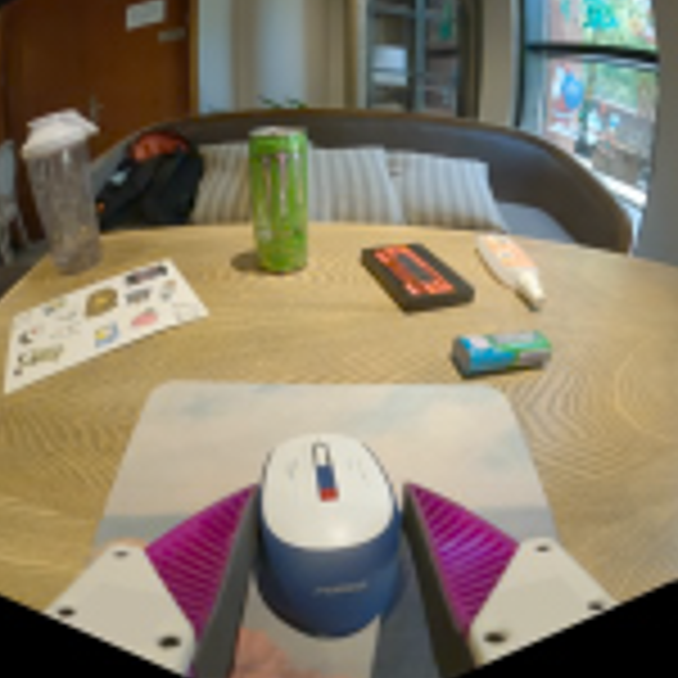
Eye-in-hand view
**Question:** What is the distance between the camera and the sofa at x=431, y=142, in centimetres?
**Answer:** I'd estimate 128.3 centimeters.

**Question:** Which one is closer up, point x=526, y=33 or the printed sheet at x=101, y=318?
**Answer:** Should be the printed sheet at x=101, y=318.

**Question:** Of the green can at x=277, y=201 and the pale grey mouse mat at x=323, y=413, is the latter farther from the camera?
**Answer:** no

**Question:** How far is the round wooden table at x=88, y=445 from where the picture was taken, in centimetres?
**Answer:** Somewhere near 22.5 centimeters.

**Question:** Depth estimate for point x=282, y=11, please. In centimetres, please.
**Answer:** The depth is 198.7 centimeters.

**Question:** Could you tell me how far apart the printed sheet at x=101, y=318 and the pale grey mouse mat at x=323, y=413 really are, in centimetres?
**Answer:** Close to 25.5 centimeters.

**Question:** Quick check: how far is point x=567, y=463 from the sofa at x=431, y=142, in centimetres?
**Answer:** I'd say 133.6 centimeters.

